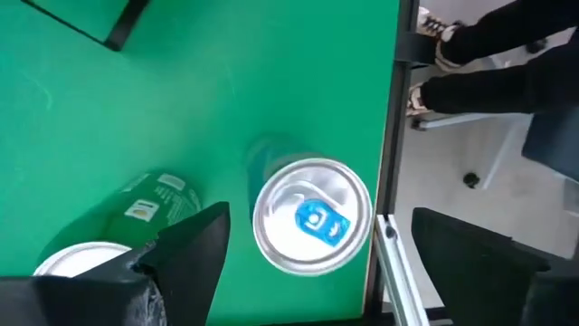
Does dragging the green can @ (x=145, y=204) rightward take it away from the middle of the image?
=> no
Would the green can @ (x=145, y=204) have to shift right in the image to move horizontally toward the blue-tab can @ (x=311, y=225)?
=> yes
